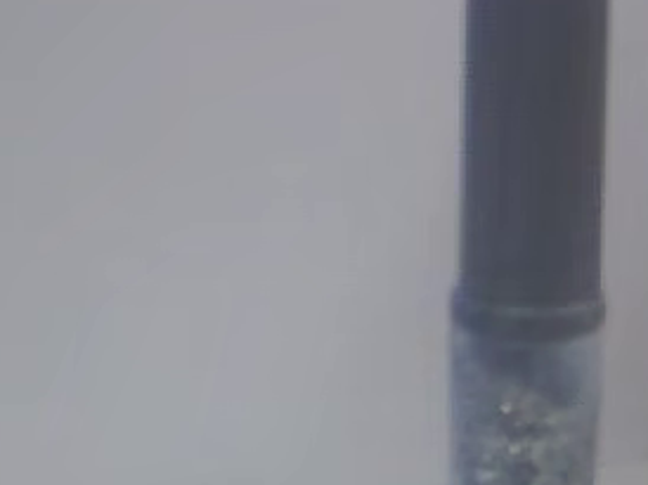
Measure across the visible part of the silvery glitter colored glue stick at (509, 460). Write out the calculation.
Actual size ≈ 1.3 cm
Opposite edges: (450, 458), (594, 465)
Size in pixels = sqrt((594 - 450)^2 + (465 - 458)^2) = 144 px
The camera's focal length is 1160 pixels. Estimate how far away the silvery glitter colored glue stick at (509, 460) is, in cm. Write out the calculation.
Depth = focal length * actual size / size in pixels = 1160 * 1.3 / 144 = 10.5 cm
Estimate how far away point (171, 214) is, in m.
0.866
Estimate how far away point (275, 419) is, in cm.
94.7
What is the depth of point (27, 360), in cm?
84.4
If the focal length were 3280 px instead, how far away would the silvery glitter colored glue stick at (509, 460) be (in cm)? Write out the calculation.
Depth = focal length * actual size / size in pixels = 3280 * 1.3 / 144 = 29.6 cm
